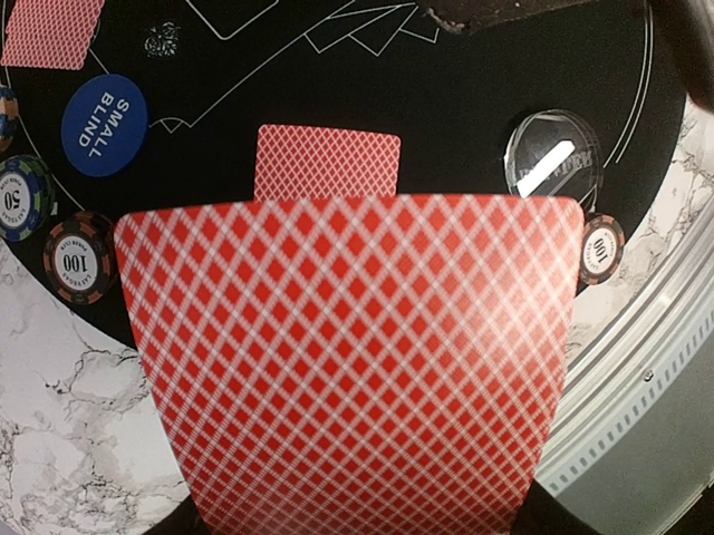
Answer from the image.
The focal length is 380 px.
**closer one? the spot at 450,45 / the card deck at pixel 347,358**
card deck at pixel 347,358

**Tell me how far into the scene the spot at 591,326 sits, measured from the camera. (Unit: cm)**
21.4

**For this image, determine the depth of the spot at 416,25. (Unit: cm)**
14.7

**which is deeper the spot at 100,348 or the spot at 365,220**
spot at 100,348

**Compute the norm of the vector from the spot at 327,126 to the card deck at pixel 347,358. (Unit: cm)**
13.1

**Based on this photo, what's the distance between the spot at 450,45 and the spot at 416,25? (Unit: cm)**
1.8

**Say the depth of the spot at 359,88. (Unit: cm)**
15.3

